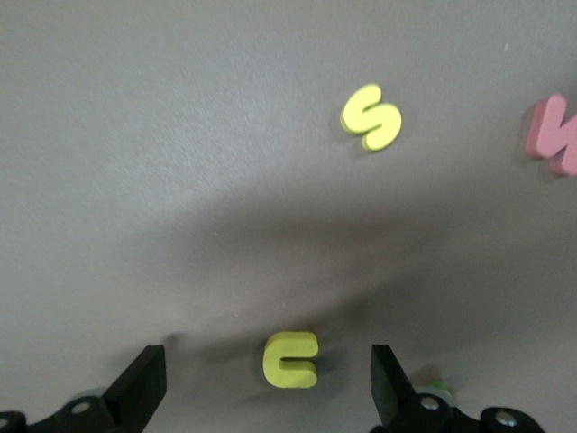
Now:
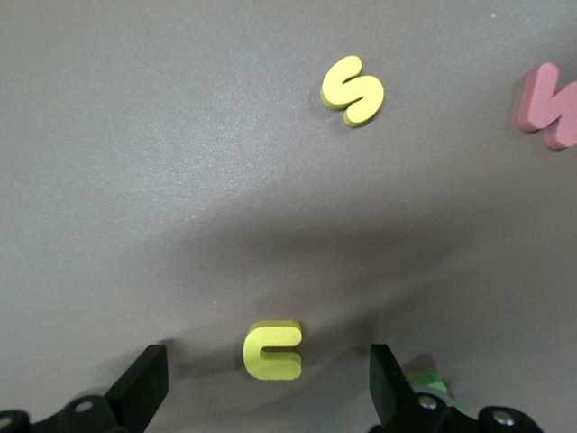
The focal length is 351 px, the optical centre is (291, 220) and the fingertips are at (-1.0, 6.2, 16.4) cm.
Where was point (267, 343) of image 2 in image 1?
[286, 355]
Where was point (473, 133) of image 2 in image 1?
[484, 159]
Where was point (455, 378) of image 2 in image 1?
[459, 386]
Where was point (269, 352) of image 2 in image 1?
[286, 361]
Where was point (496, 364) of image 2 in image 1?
[498, 373]
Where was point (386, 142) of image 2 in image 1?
[401, 166]
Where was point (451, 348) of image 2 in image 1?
[455, 357]
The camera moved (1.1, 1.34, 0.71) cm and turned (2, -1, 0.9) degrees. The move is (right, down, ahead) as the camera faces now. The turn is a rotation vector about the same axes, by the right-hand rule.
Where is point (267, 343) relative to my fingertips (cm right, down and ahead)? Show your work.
Same point in image 1: (286, 355)
Lens distortion: small
With the camera's turn undone = (286, 355) rotated by (-2, 1, -0.9) degrees = (294, 369)
Parallax in x = 294 - 267 = 27 px
Pixels from centre = 294 - 291 = 3 px
Depth = (focal length * move right - pixels from centre * move ahead) / parallax = (351 * 1.1 - 3 * 0.71) / 27 = (386.1 - 2.13) / 27 = 383.97 / 27 = 14.2 cm
Right of the camera = (x - centre x) * depth / focal length = (267 - 291) * 14.2 / 351 = -1.0 cm
Down from the camera = (y - centre y) * depth / focal length = (343 - 220) * 14.2 / 351 = 5.0 cm
From the fingertips = (right, down, depth) - fingertips = (-1.0, 5.0, 14.2) - (-1.0, 6.2, 16.4) = (0.0, -1.2, -2.2) cm
Is that point where the fingertips would close? maybe
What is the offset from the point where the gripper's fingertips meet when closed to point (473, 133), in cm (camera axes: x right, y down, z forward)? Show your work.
Same point in image 1: (484, 159)
Lens distortion: small
With the camera's turn undone = (484, 159) rotated by (-2, 1, -0.9) degrees = (490, 168)
Parallax in y = 168 - 133 = 35 px
Pixels from centre = 168 - 220 = -52 px
Depth = (focal length * move down - pixels from centre * move ahead) / parallax = (351 * 1.34 - (-52) * 0.71) / 35 = (470.34 - (-36.92)) / 35 = 507.26 / 35 = 14.5 cm
Right of the camera = (x - centre x) * depth / focal length = (473 - 291) * 14.5 / 351 = 7.5 cm
Down from the camera = (y - centre y) * depth / focal length = (133 - 220) * 14.5 / 351 = -3.6 cm
From the fingertips = (right, down, depth) - fingertips = (7.5, -3.6, 14.5) - (-1.0, 6.2, 16.4) = (8.5, -9.8, -1.9) cm
Is that point where the fingertips would close? no
